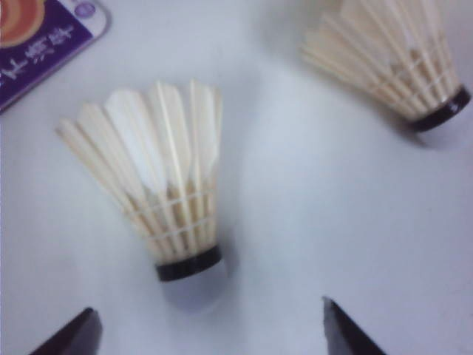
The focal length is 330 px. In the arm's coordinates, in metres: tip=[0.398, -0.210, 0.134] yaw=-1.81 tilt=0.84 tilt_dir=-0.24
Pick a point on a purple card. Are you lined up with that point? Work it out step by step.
Purple card: at (44, 44)
Spot straight below the gripper: (218, 307)
Offset right in the picture: about -0.093 m
Offset up in the picture: about 0.123 m
Picture right, in the arm's axes = (cos(yaw), sin(yaw)) = (cos(-1.81), sin(-1.81)) = (-0.237, -0.972)
Picture up, in the arm's axes = (-sin(yaw), cos(yaw)) = (0.972, -0.237)
Move = offset right * picture right + offset up * picture up = -0.093 * (-0.237, -0.972) + 0.123 * (0.972, -0.237) = (0.142, 0.061) m
Target = tip + move = (0.398, -0.210) + (0.142, 0.061) = (0.540, -0.149) m
Distance to move = sqrt(0.142^2 + 0.061^2) = 0.155 m
Lined up (within 0.02 m)? 0.155 >= 0.02, so no
